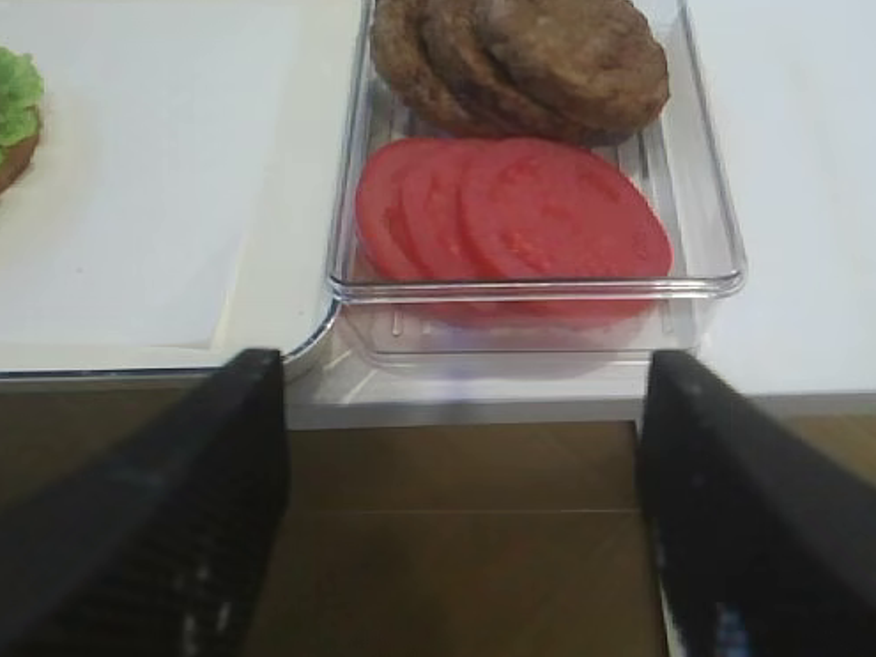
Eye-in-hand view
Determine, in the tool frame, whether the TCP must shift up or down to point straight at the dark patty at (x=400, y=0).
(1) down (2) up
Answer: 2
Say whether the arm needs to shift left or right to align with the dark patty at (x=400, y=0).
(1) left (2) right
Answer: 1
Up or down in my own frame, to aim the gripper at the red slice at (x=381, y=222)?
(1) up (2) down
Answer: 2
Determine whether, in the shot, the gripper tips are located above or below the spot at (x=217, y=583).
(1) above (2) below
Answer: 1
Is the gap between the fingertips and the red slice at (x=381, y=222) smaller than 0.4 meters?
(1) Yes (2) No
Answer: 1
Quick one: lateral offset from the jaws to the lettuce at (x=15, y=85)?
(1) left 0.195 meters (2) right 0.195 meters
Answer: 1
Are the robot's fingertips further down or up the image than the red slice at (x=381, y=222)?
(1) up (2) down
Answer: 2
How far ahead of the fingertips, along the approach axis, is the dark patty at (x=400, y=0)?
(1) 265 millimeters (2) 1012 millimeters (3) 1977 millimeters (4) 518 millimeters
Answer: 1
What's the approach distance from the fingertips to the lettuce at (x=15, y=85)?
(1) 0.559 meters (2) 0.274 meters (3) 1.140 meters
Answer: 2
